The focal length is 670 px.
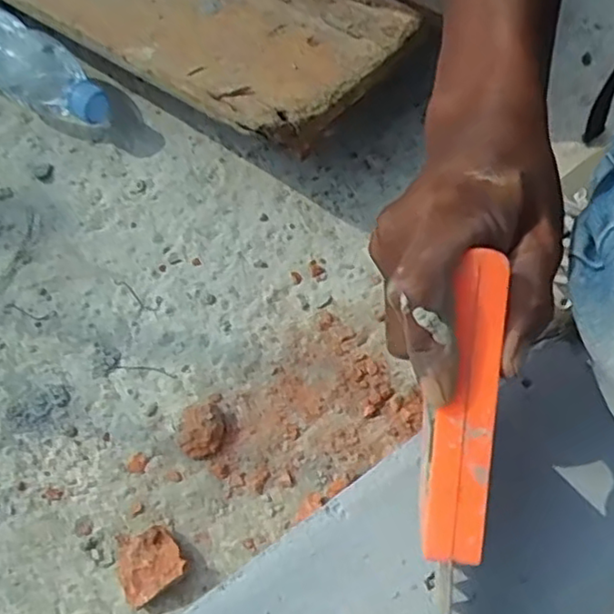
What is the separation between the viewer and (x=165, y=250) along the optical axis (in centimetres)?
58.8

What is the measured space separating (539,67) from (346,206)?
0.301 metres

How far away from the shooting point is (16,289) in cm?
58.1

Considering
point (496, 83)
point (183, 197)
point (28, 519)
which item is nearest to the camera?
point (496, 83)

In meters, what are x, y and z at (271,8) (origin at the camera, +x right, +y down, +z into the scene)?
(-0.029, -0.246, 0.580)

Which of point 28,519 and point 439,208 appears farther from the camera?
point 28,519

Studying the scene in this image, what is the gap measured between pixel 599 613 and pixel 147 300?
0.410 meters

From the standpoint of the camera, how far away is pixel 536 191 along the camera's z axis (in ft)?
0.863

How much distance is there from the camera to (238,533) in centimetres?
48.2

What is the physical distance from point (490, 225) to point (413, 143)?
1.284 ft

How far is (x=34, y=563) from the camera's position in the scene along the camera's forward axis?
18.72 inches

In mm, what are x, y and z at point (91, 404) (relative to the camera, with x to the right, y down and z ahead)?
(-172, 79, 535)

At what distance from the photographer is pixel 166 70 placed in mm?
550

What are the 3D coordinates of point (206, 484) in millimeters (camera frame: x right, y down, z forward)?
(-76, 134, 497)

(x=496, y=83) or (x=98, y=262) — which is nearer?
(x=496, y=83)

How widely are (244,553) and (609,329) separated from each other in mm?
337

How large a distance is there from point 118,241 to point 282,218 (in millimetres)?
145

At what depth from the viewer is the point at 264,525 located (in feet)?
1.590

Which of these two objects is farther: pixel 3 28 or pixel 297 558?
pixel 3 28

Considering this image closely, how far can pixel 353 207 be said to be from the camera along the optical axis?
596mm

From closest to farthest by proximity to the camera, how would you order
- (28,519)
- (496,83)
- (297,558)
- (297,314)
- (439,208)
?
1. (439,208)
2. (496,83)
3. (297,558)
4. (28,519)
5. (297,314)

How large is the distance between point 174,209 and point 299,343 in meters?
0.171

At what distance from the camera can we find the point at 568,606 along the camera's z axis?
314 millimetres
